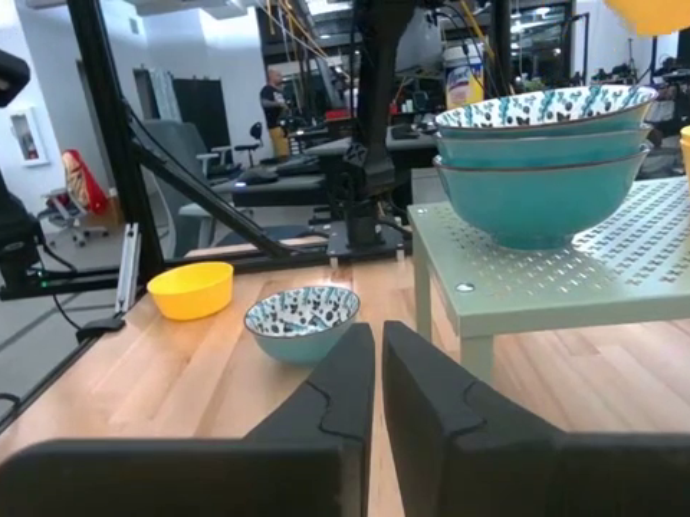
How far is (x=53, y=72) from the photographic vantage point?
4.633m

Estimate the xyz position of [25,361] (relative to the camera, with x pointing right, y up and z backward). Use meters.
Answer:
(-1.684, -0.541, -2.391)

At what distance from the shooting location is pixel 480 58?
132.8 centimetres

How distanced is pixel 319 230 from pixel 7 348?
8.324 ft

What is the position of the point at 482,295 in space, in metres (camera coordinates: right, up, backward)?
(0.067, -0.018, -0.230)

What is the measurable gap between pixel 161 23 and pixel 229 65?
857mm

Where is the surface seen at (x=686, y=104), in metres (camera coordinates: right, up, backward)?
(2.836, 1.284, -3.906)

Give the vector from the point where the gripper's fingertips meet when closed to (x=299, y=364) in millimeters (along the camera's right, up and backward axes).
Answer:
(-55, -90, -371)

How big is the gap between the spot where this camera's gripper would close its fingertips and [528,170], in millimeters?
162

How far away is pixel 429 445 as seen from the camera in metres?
0.069

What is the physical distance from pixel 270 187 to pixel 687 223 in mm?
1027

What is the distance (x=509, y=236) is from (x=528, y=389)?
0.185 m

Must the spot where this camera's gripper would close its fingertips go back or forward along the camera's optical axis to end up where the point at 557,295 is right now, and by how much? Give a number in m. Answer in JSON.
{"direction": "forward", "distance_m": 0.113}

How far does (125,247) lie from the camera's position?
0.730 m

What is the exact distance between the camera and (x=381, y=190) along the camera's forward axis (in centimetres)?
74.4

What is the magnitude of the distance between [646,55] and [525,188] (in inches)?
221.77

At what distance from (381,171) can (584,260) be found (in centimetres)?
49.6

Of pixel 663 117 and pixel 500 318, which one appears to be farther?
pixel 663 117

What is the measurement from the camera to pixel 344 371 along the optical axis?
77mm

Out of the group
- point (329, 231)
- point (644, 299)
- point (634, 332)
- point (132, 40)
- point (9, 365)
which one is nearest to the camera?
point (644, 299)

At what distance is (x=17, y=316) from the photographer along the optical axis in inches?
118.40

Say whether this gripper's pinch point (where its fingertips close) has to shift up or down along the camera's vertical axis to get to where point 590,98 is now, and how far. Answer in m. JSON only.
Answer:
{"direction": "up", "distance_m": 0.119}

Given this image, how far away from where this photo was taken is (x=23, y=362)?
93.53 inches

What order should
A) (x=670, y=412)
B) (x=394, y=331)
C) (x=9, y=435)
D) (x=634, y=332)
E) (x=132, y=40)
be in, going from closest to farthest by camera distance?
(x=394, y=331), (x=670, y=412), (x=9, y=435), (x=634, y=332), (x=132, y=40)

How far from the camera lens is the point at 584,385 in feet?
1.301

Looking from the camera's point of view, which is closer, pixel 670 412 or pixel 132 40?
pixel 670 412
